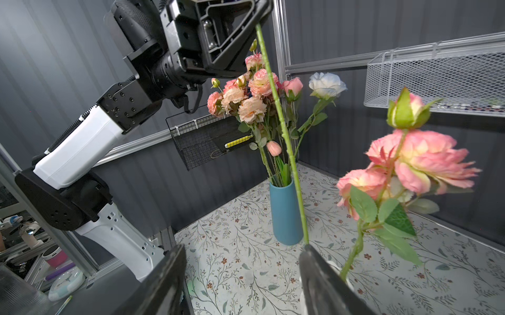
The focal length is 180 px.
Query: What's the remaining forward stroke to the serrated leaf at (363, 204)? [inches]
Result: About 3.5 inches.
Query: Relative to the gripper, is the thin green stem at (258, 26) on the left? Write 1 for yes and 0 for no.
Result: 0
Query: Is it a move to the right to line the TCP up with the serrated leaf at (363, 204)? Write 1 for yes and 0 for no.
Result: 1
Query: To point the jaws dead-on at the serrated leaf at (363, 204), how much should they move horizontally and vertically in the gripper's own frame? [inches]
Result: Right: 5.4 inches, down: 1.9 inches.
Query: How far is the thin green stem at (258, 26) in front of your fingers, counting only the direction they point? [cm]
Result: About 14.5 centimeters.
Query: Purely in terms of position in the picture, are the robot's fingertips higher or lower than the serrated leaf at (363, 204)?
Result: Lower.
